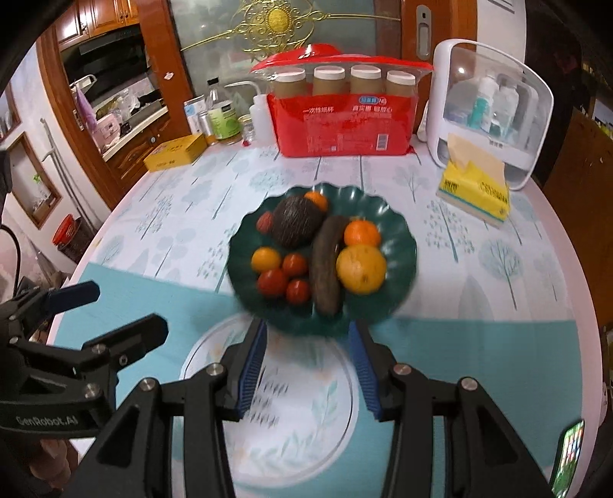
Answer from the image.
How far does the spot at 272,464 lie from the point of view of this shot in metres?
0.167 metres

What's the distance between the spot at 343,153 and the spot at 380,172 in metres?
0.090 metres

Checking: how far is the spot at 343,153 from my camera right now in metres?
0.437 metres

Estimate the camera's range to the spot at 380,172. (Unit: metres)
0.403 metres

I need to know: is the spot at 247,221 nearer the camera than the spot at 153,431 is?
no

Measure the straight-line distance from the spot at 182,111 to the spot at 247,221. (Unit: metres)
0.571 metres

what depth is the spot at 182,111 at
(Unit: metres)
0.547 metres

